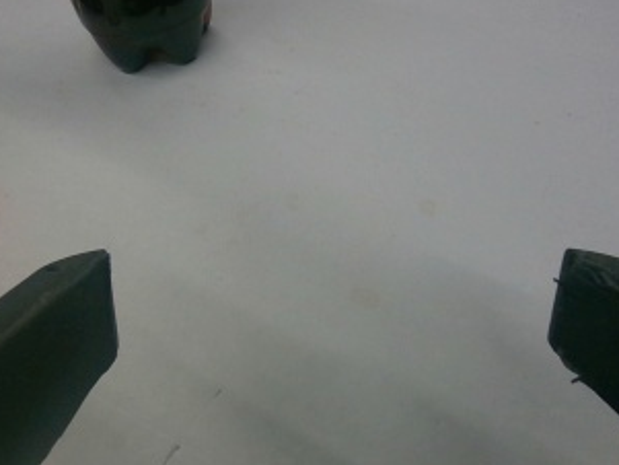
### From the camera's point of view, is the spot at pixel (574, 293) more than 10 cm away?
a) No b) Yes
a

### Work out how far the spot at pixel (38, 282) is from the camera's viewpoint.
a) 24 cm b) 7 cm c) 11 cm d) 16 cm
b

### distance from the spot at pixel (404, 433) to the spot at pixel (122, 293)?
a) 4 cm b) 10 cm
b

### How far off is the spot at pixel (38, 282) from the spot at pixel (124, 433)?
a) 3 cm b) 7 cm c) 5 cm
b

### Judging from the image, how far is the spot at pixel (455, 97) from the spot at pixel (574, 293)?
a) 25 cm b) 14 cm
b

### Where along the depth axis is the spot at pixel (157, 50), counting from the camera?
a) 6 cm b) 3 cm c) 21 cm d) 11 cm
c

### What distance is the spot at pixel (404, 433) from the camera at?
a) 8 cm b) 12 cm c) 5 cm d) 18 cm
b

